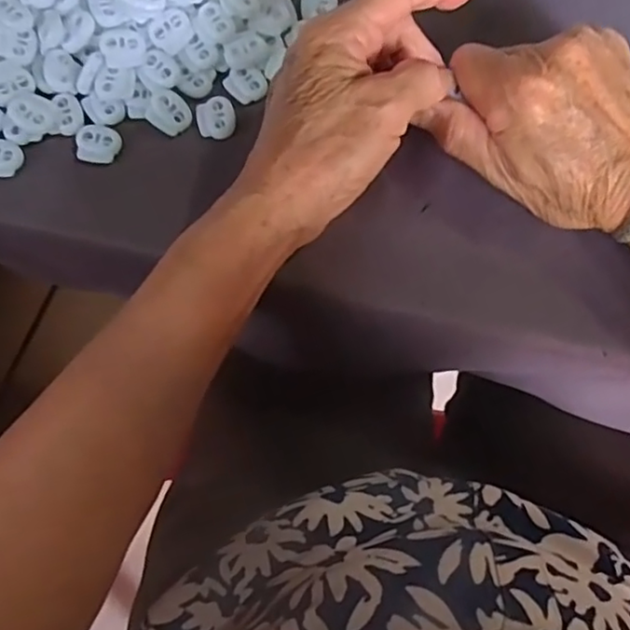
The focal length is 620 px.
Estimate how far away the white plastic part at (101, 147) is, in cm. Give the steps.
Edge pixels: (75, 143), (122, 143)
True size ≈ 2.4 cm
Size in pixels = 122 - 75 = 47 px
Depth = focal length · true size / size in pixels = 620 · 2.4 / 47 = 31.7 cm
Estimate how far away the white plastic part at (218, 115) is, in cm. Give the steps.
Edge pixels: (217, 95), (217, 140)
True size ≈ 2.3 cm
Size in pixels = 140 - 95 = 45 px
Depth = focal length · true size / size in pixels = 620 · 2.3 / 45 = 31.7 cm
